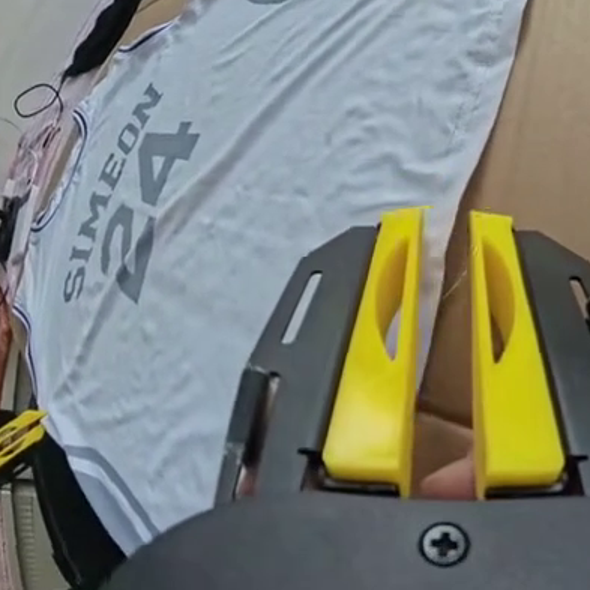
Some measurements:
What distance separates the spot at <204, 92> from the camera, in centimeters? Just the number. 51.9
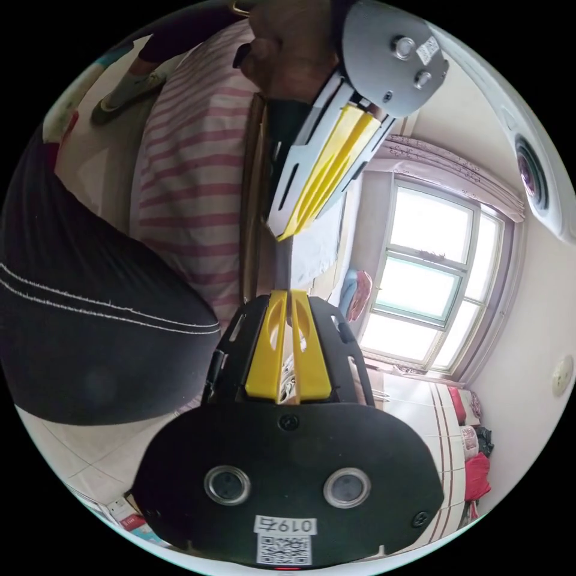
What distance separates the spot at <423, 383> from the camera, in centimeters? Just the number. 224.6
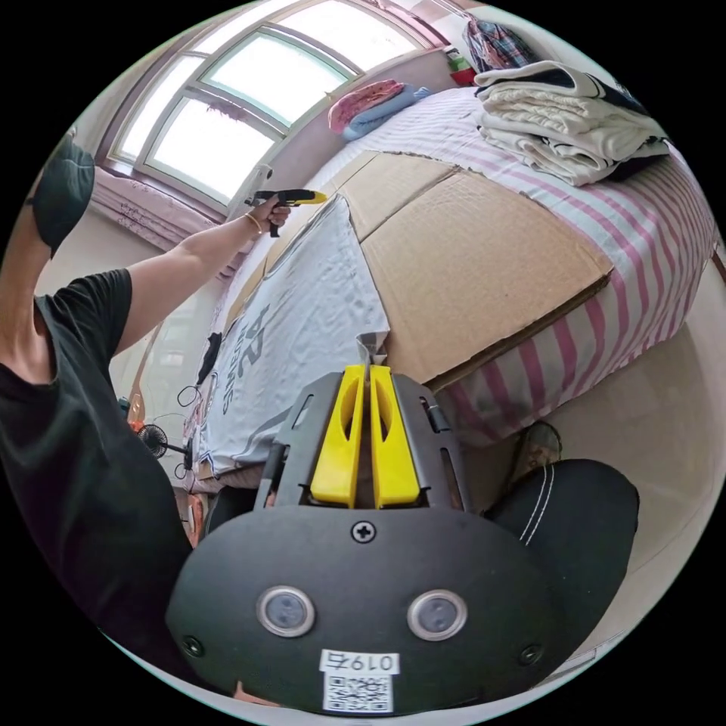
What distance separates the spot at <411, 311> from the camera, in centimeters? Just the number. 24.9
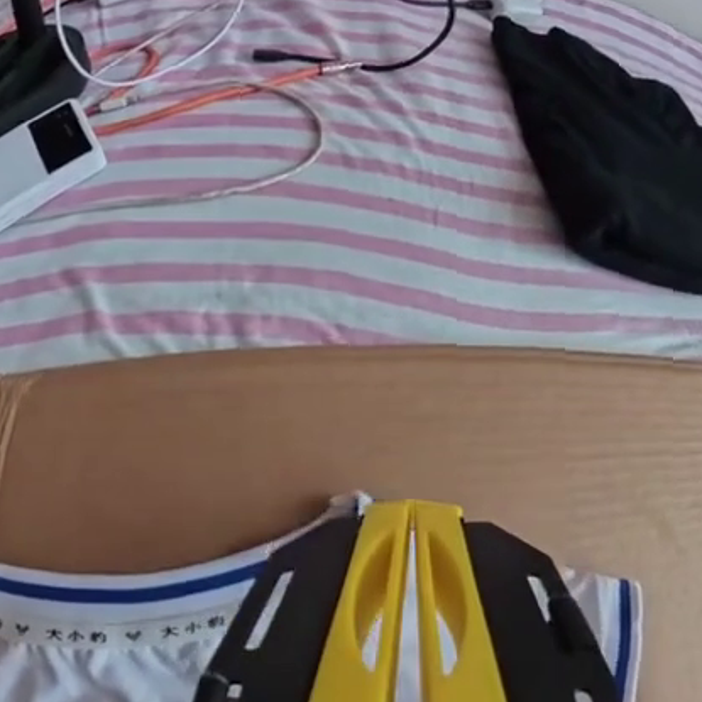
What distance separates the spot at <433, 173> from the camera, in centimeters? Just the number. 40.9
